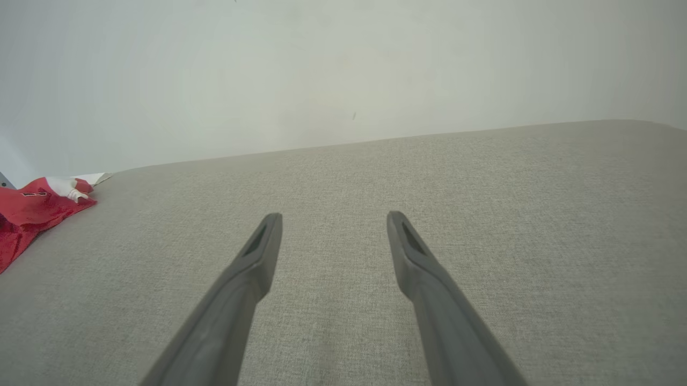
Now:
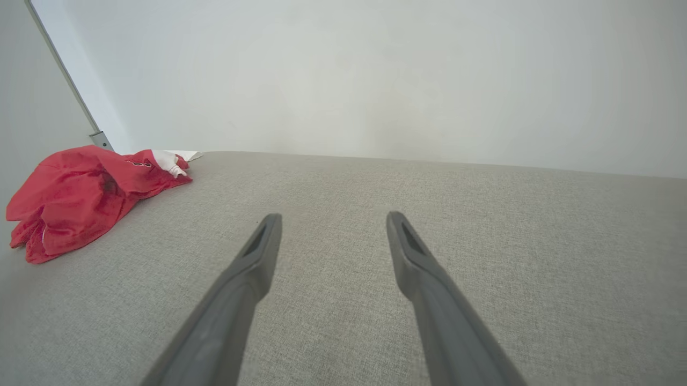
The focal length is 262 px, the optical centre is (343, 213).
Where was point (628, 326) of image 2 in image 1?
[476, 248]
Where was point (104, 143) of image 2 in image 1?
[3, 183]
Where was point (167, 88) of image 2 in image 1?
[64, 112]
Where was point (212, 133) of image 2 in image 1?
[123, 153]
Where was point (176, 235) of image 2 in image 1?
[77, 258]
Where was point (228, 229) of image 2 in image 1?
[131, 240]
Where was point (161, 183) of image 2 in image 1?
[62, 211]
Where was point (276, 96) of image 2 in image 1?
[184, 104]
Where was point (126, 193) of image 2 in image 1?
[20, 227]
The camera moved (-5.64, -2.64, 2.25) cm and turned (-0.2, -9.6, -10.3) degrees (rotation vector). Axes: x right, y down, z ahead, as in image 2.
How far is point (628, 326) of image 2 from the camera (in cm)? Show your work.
In image 1: (476, 248)
Lens distortion: too large to triangulate
Estimated depth ≈ 15.5 cm
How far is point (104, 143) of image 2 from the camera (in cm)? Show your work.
In image 1: (3, 183)
Lens distortion: too large to triangulate
Estimated depth ≈ 92.4 cm
